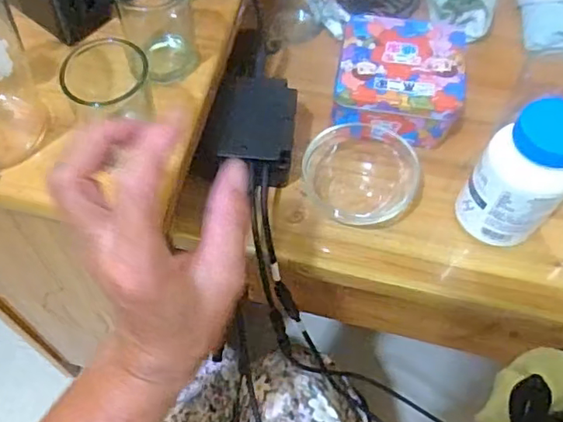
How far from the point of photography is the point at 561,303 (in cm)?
43.9

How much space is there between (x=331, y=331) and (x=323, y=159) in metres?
0.685

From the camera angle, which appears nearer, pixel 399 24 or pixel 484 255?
pixel 484 255

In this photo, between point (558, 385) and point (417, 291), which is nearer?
point (558, 385)

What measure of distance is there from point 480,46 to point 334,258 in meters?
0.276

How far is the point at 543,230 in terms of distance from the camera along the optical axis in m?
0.472

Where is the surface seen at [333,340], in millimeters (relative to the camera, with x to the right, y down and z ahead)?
(96, 257, 1098)

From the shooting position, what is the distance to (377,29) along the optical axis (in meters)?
0.508

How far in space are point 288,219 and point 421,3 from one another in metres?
0.283

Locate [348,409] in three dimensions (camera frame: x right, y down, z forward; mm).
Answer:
(74, 232, 648)

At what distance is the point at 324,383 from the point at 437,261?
0.200 metres

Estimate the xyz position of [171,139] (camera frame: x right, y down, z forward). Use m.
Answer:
(-0.051, -0.032, 0.247)

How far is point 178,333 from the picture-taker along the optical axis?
0.876 ft

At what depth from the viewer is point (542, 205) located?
0.408 m

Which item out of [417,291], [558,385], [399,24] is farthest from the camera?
[399,24]

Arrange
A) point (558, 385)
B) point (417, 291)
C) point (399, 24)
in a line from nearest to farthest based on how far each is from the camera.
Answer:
point (558, 385)
point (417, 291)
point (399, 24)

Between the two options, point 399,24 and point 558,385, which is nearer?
point 558,385

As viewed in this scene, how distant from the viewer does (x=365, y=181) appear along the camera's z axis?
48.1 cm

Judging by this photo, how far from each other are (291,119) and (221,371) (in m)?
0.289

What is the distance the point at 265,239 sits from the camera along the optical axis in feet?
1.445

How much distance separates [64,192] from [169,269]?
60 mm

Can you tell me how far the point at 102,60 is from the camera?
0.389m

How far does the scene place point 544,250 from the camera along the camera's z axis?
0.464 m
